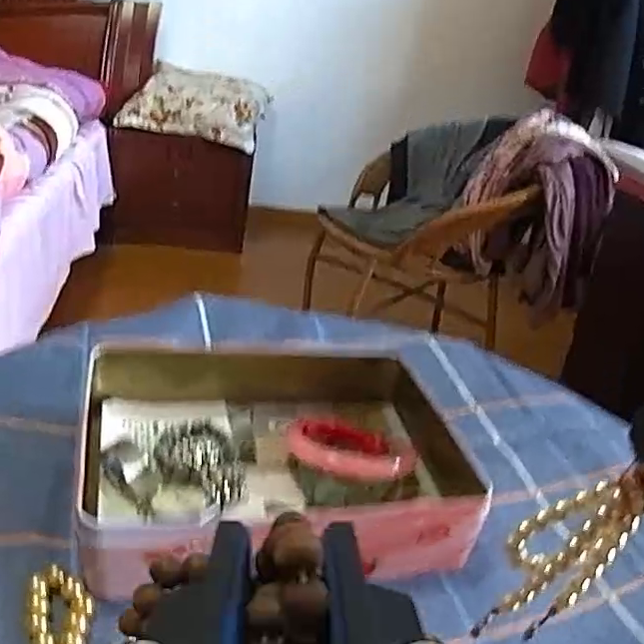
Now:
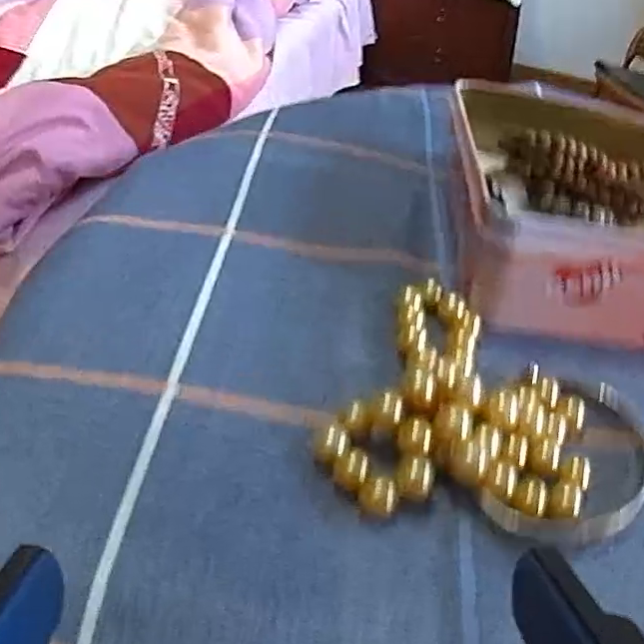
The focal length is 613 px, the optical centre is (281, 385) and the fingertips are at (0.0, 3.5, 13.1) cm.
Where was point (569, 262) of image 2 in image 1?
[154, 548]
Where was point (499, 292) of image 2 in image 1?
[102, 576]
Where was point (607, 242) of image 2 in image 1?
[186, 528]
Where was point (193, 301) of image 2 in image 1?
out of view
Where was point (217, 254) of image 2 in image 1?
out of view
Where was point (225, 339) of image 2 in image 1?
out of view
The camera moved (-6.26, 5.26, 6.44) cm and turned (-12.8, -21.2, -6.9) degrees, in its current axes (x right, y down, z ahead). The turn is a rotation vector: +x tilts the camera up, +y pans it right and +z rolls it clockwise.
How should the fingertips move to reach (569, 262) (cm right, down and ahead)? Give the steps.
In image 1: (154, 548)
Lens distortion: too large to triangulate
Depth: about 18.9 cm
Right of the camera: about 9.8 cm
Down from the camera: about -4.2 cm
From the fingertips = (right, down, depth) - fingertips = (9.8, -4.2, 18.9) - (0.0, 3.5, 13.1) = (9.8, -7.7, 5.8) cm
If I closed now, would that point be between the fingertips? no
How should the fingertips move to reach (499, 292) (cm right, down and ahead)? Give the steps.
In image 1: (102, 576)
Lens distortion: too large to triangulate
Depth: about 20.4 cm
Right of the camera: about 7.7 cm
Down from the camera: about -3.3 cm
From the fingertips = (right, down, depth) - fingertips = (7.7, -3.3, 20.4) - (0.0, 3.5, 13.1) = (7.7, -6.8, 7.3) cm
If I closed now, would that point be between the fingertips? no
